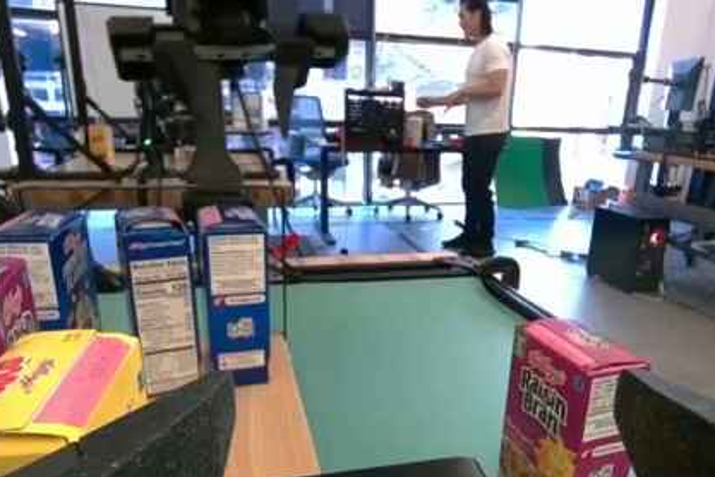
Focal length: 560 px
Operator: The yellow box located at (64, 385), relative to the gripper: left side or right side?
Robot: left
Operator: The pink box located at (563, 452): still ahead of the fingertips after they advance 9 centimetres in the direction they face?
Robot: yes
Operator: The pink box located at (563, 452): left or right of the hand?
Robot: right
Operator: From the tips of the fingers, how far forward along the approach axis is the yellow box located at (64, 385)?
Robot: 42 millimetres
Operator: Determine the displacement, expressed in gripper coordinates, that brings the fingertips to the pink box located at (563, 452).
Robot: 90 millimetres right / 132 millimetres down / 173 millimetres forward
